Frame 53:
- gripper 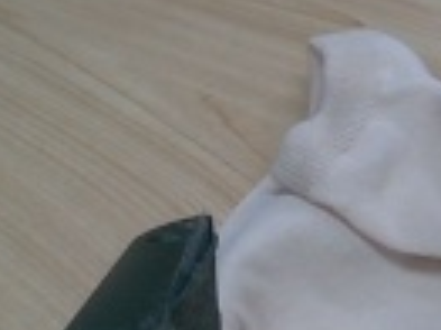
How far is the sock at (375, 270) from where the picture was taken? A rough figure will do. about 18 cm
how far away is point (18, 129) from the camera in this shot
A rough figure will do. about 26 cm
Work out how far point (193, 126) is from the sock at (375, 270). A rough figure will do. about 8 cm
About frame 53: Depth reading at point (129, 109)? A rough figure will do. about 25 cm
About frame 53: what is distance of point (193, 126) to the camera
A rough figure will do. about 24 cm
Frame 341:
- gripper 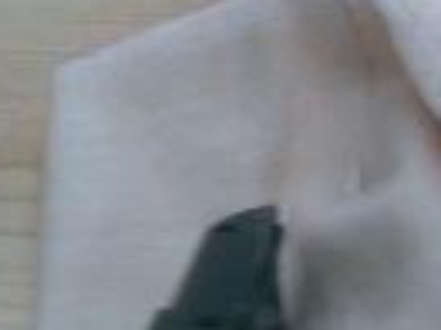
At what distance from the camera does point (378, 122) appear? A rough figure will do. about 9 cm
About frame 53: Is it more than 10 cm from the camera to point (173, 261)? no
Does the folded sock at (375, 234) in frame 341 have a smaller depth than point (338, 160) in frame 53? yes
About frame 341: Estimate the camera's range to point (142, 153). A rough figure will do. about 10 cm
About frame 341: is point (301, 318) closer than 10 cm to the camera yes
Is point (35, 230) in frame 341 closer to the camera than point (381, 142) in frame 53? yes
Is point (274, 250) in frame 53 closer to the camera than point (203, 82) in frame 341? no
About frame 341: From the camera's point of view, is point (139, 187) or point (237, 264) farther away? point (139, 187)
